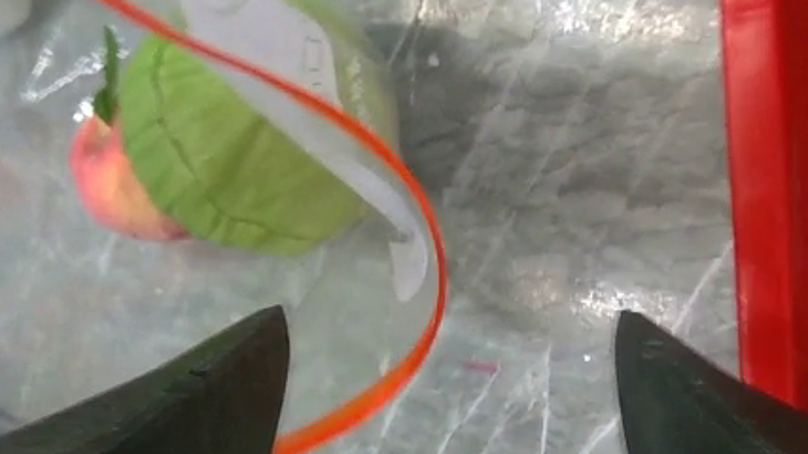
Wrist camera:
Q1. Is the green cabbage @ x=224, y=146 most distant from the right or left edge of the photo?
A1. Right

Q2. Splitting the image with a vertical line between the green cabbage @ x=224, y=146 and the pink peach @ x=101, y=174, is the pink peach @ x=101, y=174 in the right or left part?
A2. Left

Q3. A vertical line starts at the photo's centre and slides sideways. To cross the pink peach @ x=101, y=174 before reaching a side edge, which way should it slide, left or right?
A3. Left

